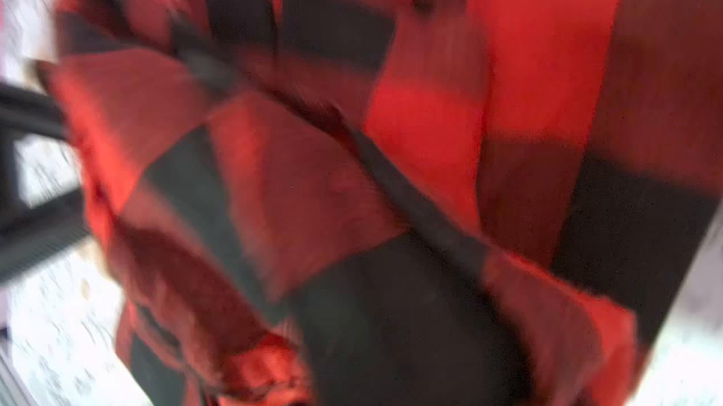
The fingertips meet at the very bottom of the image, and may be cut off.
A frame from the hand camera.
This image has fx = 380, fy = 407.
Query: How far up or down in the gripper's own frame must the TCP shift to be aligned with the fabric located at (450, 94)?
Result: You'd move 0.054 metres up.
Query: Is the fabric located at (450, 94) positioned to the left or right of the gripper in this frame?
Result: Right, judging by the image.
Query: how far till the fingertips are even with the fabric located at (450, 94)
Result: Looks like 0.052 metres.
